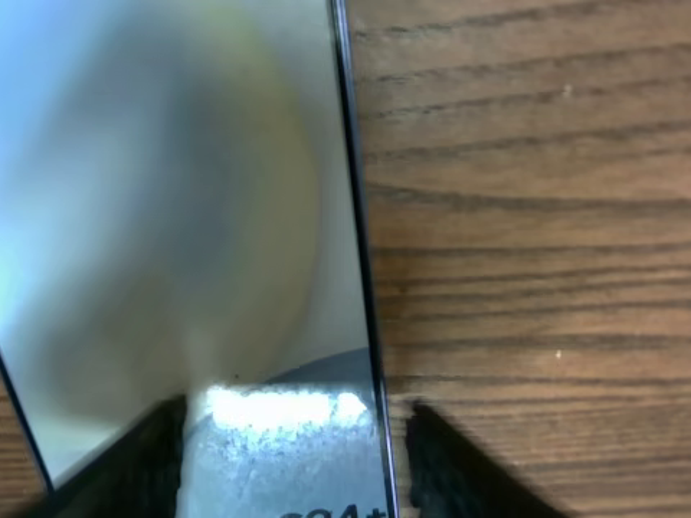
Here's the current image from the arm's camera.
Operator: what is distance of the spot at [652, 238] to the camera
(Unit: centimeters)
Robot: It's about 10.3 centimeters away.
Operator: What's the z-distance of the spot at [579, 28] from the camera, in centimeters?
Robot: 8.9 centimeters.
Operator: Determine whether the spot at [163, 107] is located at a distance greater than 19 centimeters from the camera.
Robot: nope
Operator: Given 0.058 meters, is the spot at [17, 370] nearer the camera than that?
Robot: nope
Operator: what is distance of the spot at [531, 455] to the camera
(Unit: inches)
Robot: Roughly 4.6 inches.
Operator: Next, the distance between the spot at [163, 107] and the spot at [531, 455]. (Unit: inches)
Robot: Around 4.5 inches.
